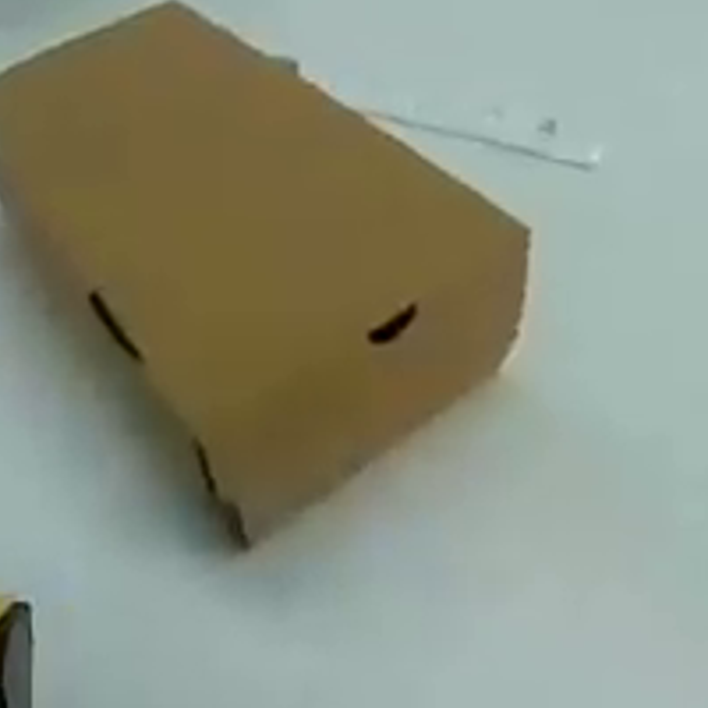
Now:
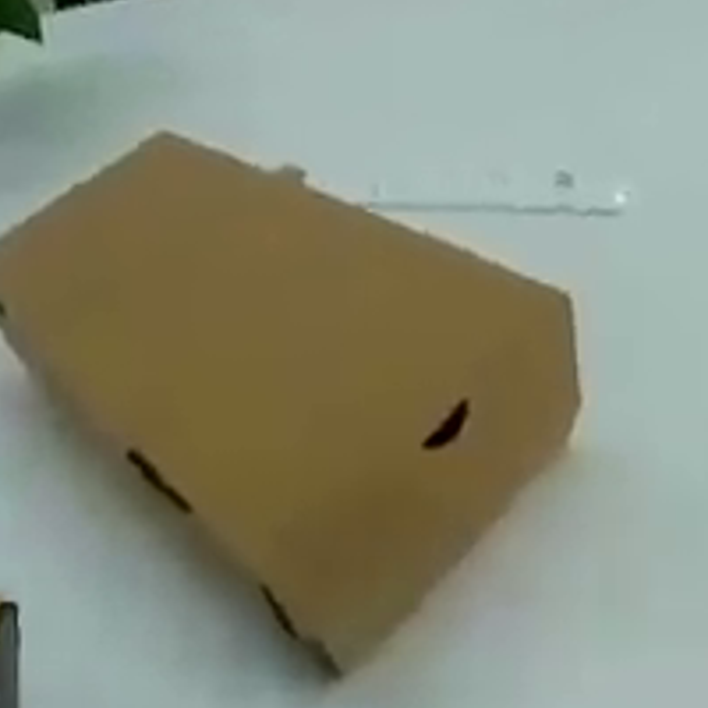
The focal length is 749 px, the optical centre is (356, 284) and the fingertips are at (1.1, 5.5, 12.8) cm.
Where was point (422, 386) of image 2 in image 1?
[378, 284]
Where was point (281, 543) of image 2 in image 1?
[220, 407]
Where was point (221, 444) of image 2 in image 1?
[182, 299]
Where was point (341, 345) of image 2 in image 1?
[310, 236]
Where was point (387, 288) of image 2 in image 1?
[361, 191]
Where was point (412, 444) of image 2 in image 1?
[358, 333]
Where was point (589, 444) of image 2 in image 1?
[520, 377]
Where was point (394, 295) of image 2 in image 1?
[367, 199]
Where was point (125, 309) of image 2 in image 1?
[108, 161]
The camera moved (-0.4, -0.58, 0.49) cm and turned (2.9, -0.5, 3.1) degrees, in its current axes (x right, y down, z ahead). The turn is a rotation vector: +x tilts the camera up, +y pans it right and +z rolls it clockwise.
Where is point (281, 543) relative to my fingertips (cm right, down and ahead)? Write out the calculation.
Match in image 1: (220, 407)
Lens distortion: too large to triangulate
Depth: about 21.2 cm
Right of the camera: about -2.2 cm
Down from the camera: about 7.7 cm
Offset = (right, down, depth) - fingertips = (-2.2, 7.7, 21.2) - (1.1, 5.5, 12.8) = (-3.3, 2.2, 8.4) cm
Is that point where the fingertips would close? no
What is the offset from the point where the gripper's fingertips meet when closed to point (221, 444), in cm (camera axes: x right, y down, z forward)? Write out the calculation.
Match in image 1: (182, 299)
Lens distortion: too large to triangulate
Depth: about 23.9 cm
Right of the camera = (x - centre x) * depth / focal length = (221 - 356) * 23.9 / 749 = -4.3 cm
Down from the camera = (y - centre y) * depth / focal length = (444 - 284) * 23.9 / 749 = 5.1 cm
Offset = (right, down, depth) - fingertips = (-4.3, 5.1, 23.9) - (1.1, 5.5, 12.8) = (-5.4, -0.4, 11.1) cm
Is that point where the fingertips would close? no
